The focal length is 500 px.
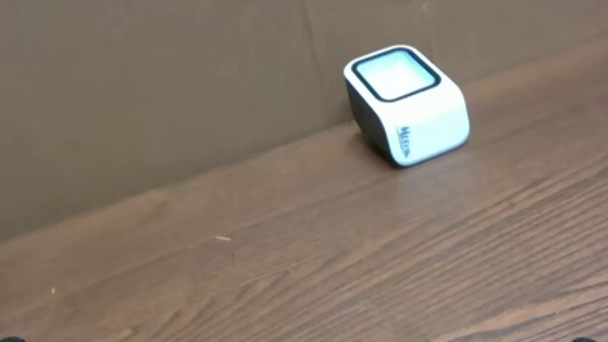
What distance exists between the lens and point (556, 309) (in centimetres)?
30.9

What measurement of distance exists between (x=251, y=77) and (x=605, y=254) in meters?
0.424

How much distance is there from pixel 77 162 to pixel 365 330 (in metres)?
0.446

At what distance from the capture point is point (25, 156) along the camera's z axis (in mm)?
597

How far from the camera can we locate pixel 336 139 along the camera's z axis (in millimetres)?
617

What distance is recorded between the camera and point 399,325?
0.327 metres

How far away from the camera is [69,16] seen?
1.797 feet

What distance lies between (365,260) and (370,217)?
60mm

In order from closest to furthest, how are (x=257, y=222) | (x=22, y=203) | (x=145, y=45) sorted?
(x=257, y=222), (x=145, y=45), (x=22, y=203)

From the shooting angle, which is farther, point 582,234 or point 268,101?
point 268,101

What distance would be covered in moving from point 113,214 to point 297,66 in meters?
0.287

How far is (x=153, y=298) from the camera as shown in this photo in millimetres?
422

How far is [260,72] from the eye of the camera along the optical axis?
0.616 m

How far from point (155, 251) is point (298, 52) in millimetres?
295

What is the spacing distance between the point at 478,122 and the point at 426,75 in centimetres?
8.8

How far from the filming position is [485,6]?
25.39 inches

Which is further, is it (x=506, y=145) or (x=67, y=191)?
(x=67, y=191)

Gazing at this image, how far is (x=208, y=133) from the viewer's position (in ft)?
2.079

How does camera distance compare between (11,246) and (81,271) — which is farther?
(11,246)

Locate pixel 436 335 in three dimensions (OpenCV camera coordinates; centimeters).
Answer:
(8.4, 10.5, 31.3)

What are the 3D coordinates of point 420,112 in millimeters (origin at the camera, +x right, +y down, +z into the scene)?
(114, -57, 494)

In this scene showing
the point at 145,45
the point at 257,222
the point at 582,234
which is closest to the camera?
the point at 582,234

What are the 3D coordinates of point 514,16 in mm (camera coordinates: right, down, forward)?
(273, -201, 658)
